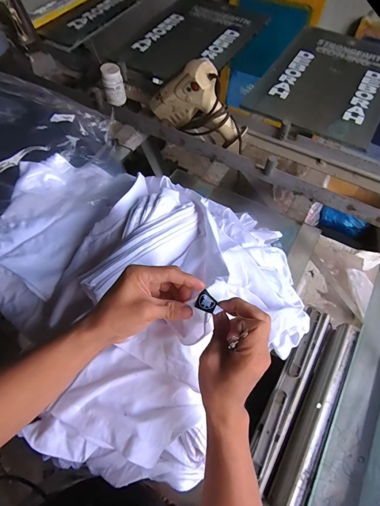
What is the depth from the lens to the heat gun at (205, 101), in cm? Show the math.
Opposite edges: (153, 96), (246, 134)
True size across the line of sight ≈ 26.9 cm
Size in pixels = √((246 - 153)² + (134 - 96)²) = 100 px
Focal length ≈ 290 px
Distance = focal length · true size / size in pixels = 290 · 26.9 / 100 = 78.0 cm
